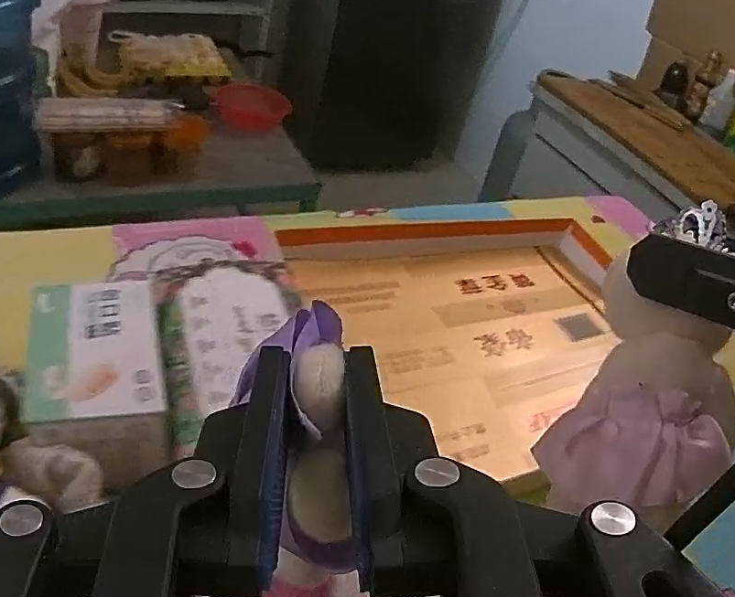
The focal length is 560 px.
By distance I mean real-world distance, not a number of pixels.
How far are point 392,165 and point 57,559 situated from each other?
7.718 ft

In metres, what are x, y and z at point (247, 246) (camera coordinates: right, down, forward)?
(-0.093, -0.040, 0.434)

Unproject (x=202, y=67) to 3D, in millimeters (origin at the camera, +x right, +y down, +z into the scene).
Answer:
(-429, -600, 1346)

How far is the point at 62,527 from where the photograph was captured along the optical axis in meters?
0.073

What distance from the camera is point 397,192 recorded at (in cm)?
221.2

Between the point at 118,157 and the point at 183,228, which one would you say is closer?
the point at 183,228

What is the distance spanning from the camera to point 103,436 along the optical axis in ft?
0.747

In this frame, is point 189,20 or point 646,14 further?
point 189,20

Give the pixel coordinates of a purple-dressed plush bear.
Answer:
[320,397]

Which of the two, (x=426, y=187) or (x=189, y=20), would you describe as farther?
(x=426, y=187)

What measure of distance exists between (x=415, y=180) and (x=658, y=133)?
1.254m

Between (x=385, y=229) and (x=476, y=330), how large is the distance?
0.108 m

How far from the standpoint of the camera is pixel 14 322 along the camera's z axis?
1.042 ft

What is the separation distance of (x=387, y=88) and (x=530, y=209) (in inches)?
64.01

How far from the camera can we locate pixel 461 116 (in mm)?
2388

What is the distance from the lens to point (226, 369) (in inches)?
10.53

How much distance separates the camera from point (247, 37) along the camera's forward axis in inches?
75.38

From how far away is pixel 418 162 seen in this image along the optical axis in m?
2.388
